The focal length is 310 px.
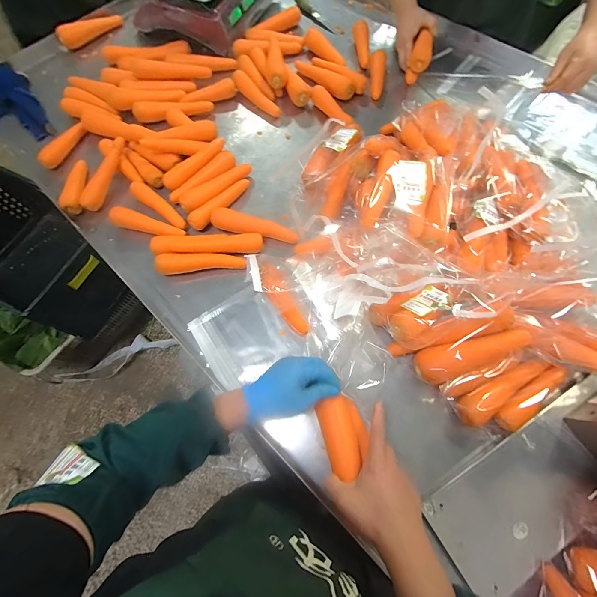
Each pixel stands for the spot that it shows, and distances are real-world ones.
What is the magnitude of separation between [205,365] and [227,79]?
2.456 feet

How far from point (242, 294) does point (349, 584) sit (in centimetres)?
44.6

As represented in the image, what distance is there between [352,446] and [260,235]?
0.415 metres

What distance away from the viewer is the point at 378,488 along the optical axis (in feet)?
1.170

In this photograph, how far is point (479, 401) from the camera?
1.573 feet

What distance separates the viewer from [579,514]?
427 millimetres

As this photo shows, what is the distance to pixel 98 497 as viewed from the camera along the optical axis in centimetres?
30.6

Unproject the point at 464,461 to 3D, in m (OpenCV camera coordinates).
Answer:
(0.259, 0.254, 0.476)

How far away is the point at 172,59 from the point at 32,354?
1153 millimetres

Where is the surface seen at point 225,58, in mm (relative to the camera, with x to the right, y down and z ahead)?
(-201, -658, 836)

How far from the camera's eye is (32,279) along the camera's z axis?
4.304 ft

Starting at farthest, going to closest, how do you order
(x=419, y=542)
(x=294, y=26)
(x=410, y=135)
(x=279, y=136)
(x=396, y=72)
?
(x=294, y=26), (x=396, y=72), (x=279, y=136), (x=410, y=135), (x=419, y=542)

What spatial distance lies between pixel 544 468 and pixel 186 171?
0.849 meters

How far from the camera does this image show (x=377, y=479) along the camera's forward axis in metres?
0.364

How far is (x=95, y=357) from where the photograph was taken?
4.448 ft

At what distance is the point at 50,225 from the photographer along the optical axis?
133.1 cm

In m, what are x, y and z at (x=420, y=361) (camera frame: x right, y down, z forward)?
(0.202, 0.104, 0.506)

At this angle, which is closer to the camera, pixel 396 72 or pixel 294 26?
pixel 396 72

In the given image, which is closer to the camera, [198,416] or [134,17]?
[198,416]

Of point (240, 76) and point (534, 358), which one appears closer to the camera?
point (534, 358)

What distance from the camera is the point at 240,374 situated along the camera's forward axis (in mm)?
536

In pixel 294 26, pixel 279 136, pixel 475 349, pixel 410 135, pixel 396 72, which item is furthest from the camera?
pixel 294 26

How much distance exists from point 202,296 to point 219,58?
0.693 metres
